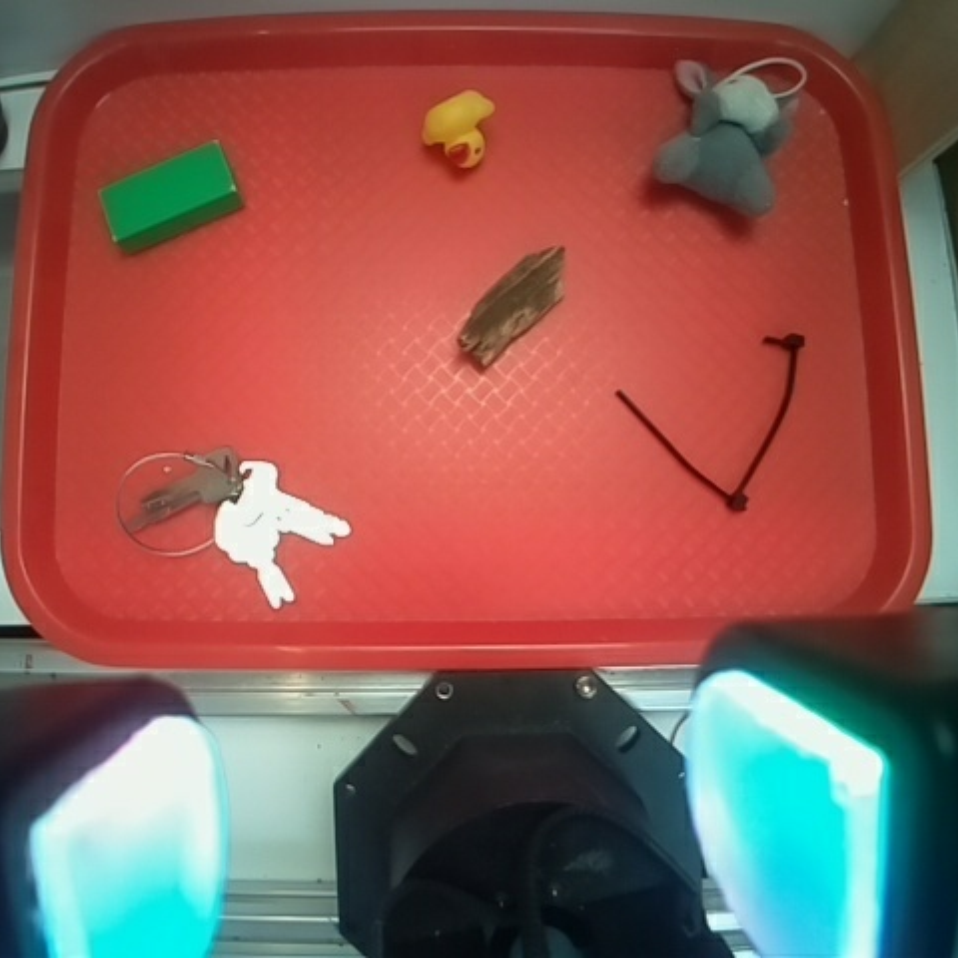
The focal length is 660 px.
What does the green block at pixel [170, 194] measure lengthwise? In centimetres, please. Number only.
=> 6.1
Could you work out the distance between the yellow duck at pixel [458, 128] and the grey plush toy at pixel [723, 136]? In centimetres, please. Number only.
=> 11.5
How much distance separates the camera from the green block at pixel [170, 194]? In centimetres, please. Number only.
=> 29.0
Tell me how far into the scene the grey plush toy at pixel [723, 136] sits, measured from the camera. In centimetres, please. Number only.
=> 27.1
